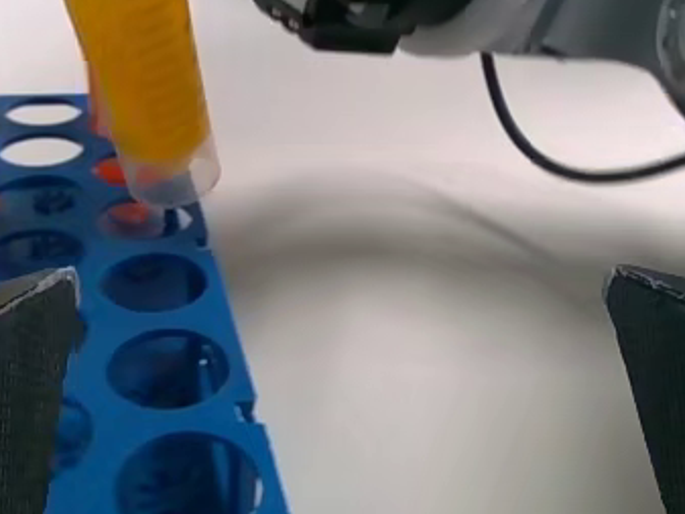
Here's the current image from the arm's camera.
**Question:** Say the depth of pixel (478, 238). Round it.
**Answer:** 34 cm.

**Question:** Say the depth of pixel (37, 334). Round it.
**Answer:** 9 cm.

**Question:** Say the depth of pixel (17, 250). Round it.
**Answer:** 23 cm.

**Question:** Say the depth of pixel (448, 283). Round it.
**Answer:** 31 cm.

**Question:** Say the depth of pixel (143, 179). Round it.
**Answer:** 23 cm.

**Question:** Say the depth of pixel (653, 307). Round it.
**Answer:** 9 cm.

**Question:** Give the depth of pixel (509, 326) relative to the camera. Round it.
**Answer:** 29 cm.

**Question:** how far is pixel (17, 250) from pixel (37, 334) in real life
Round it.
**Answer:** 15 cm.

